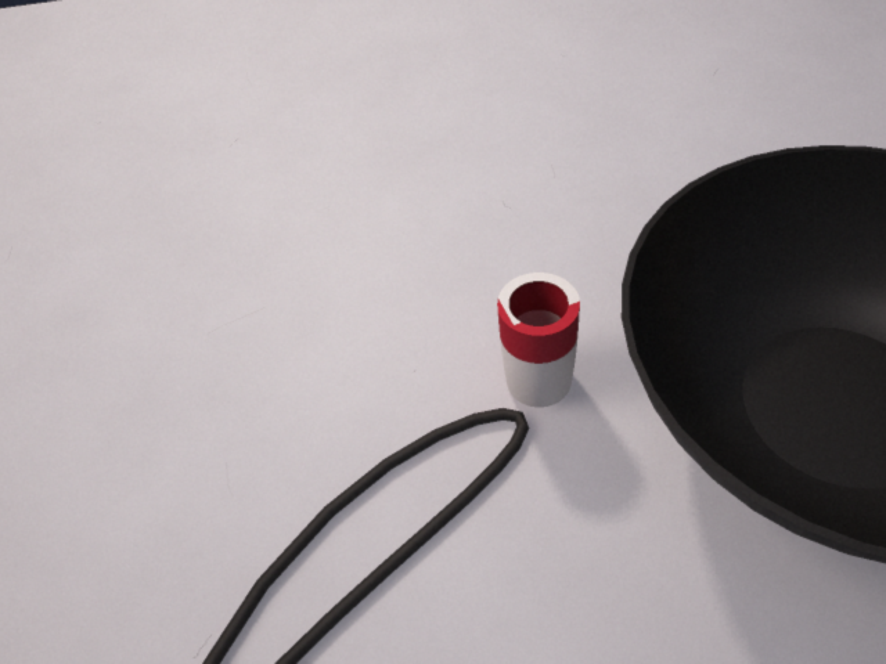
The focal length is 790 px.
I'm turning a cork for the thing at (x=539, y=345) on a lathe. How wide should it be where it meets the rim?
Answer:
About 24 millimeters.
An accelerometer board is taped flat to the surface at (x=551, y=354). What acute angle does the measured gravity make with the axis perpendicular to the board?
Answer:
About 89 degrees.
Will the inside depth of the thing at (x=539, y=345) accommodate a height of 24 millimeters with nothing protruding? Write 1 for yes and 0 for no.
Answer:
1
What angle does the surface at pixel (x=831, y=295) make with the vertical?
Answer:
About 53 degrees.
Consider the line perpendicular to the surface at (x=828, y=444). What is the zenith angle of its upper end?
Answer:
About 0 degrees.
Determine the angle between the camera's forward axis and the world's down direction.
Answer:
About 39 degrees.
